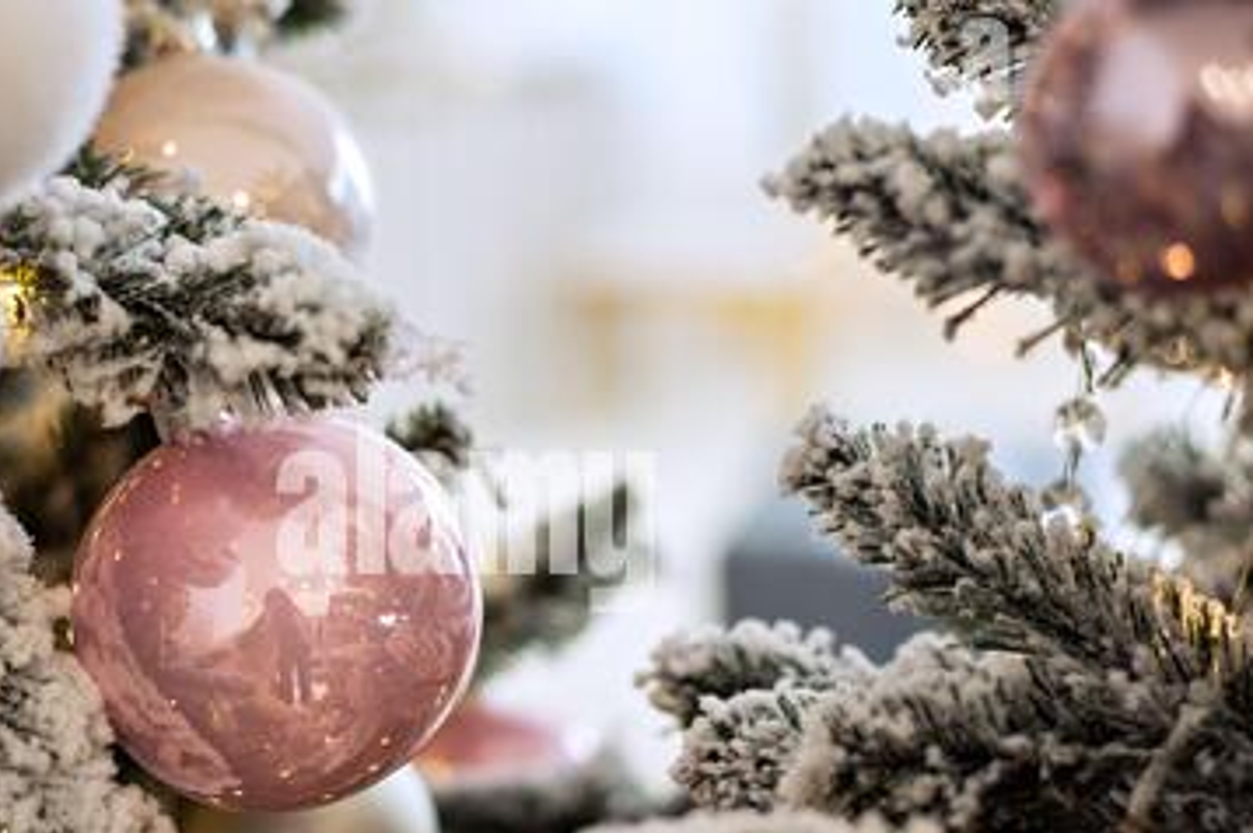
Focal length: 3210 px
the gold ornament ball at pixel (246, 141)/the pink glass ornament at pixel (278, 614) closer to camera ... the pink glass ornament
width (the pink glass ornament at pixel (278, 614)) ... 0.079 m
